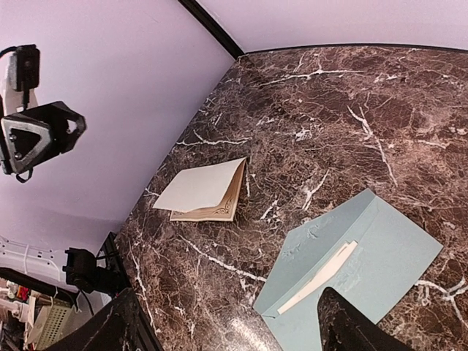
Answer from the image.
1. How close are the fingertips to the envelope at 387,251, distance-wise, in centimeters? Answer in JSON.
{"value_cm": 23.7}
